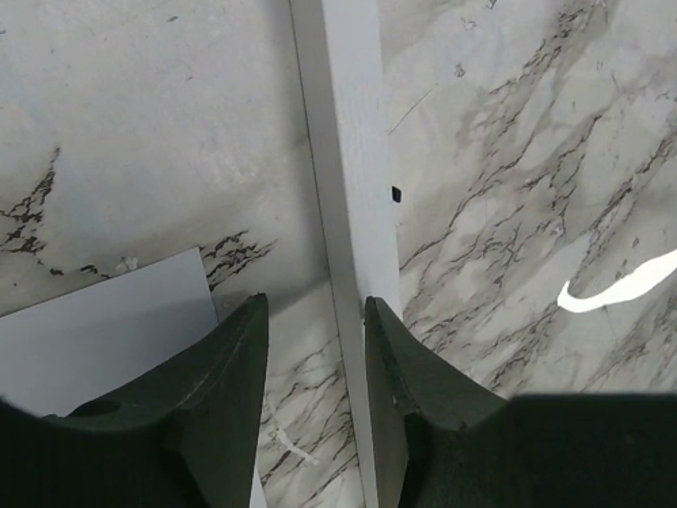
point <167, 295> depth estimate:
136 mm
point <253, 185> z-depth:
139 mm
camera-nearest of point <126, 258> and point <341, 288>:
point <126, 258>
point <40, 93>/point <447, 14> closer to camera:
point <40, 93>
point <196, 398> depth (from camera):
81 mm
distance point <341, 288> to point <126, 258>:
63 mm
